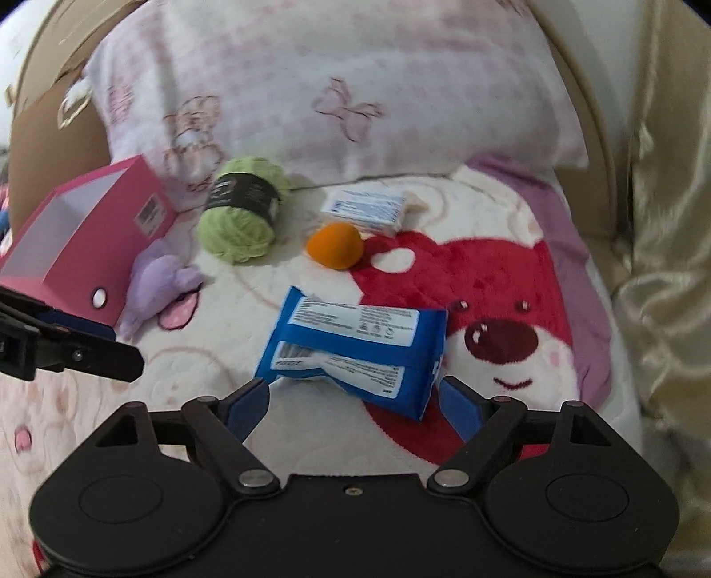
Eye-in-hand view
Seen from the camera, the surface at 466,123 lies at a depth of 283 millimeters.
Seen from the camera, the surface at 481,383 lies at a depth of 200 millimeters.
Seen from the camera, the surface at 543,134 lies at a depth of 280 millimeters.
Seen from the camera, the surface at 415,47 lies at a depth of 260 millimeters.
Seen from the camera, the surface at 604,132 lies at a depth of 387 millimeters.
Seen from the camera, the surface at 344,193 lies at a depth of 320 millimeters.
